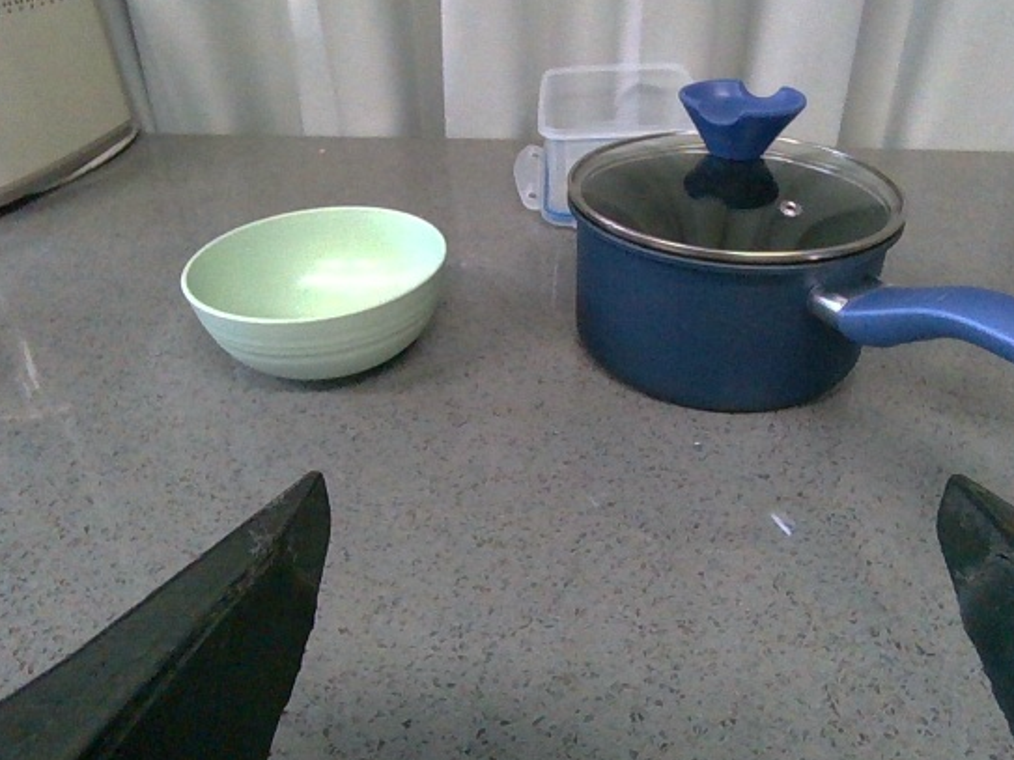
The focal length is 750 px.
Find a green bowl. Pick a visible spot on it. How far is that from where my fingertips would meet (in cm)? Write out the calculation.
Where the fingertips would meet: at (615, 493), depth ≈ 10.0 cm
Green bowl: at (316, 290), depth ≈ 43.8 cm
Ahead = object depth - fingertip depth = 43.8 - 10.0 = 33.8 cm
Right of the fingertips ≈ -15.0 cm
Down from the fingertips ≈ -4.4 cm
Total distance = √(ahead² + right² + down²) = √(33.8² + (-15.0)² + (-4.4)²) = 37.2 cm
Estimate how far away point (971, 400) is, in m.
0.370
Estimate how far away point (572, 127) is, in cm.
71.5
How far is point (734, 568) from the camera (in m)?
0.279
